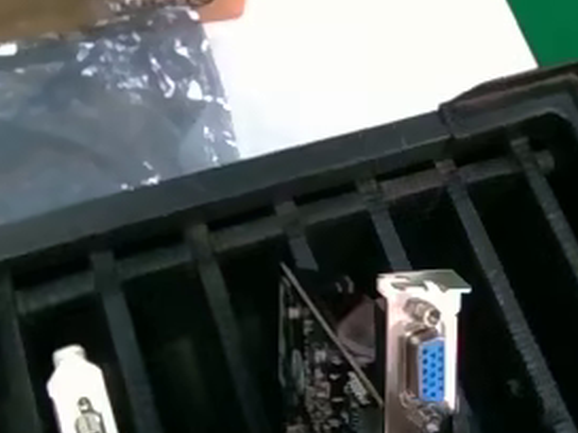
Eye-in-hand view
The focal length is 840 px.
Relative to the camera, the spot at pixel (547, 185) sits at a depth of 37.8 centimeters.
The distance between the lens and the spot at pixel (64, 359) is 31.2 centimeters.
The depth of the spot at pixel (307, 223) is 36.1 centimeters.
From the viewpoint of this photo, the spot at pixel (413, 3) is 56.5 centimeters away.
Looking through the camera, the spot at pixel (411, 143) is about 35.2 centimeters away.
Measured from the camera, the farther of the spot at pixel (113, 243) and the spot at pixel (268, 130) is the spot at pixel (268, 130).
